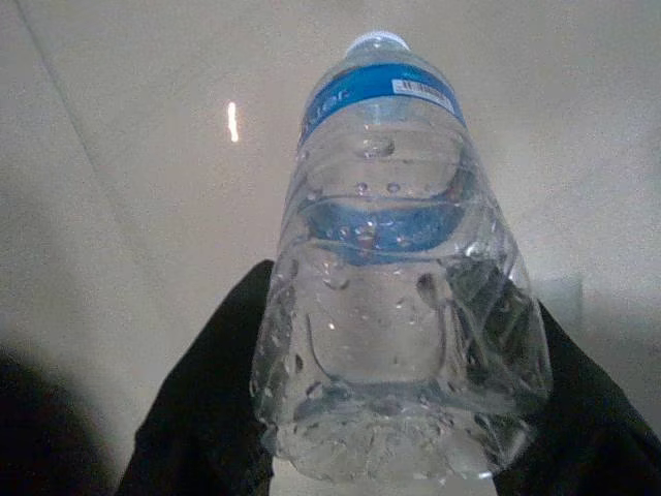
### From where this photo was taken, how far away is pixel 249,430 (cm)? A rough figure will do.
7 centimeters

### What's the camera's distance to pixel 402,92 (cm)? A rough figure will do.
13 centimeters

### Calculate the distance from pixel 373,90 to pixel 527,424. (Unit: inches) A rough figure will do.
4 inches

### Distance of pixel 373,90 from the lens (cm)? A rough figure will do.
14 centimeters

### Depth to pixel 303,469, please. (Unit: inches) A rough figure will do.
3 inches

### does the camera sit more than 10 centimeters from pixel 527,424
no

